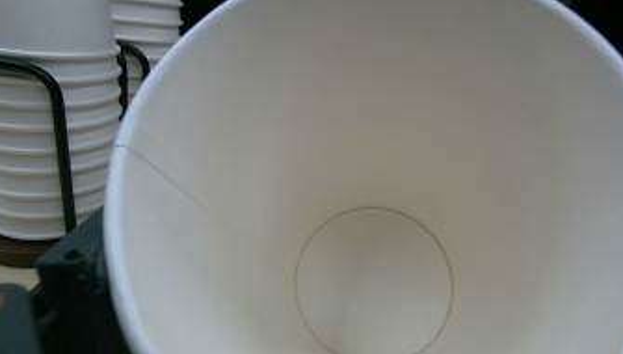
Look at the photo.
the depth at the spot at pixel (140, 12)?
Approx. 29.7 cm.
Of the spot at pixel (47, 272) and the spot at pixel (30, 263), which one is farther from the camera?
The spot at pixel (30, 263).
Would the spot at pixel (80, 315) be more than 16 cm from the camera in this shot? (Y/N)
N.
